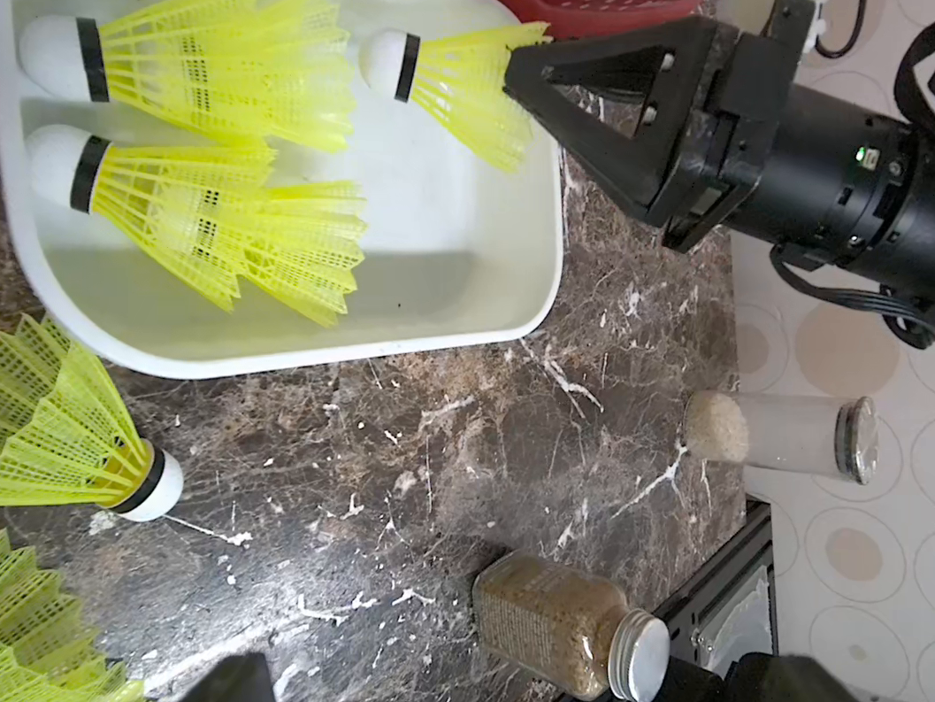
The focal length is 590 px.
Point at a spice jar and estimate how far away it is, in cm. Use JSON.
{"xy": [556, 617], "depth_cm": 33.0}
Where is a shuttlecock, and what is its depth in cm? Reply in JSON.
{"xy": [26, 436], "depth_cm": 17.3}
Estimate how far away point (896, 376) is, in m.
0.635
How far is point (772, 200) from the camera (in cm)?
22.6
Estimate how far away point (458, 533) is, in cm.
37.1
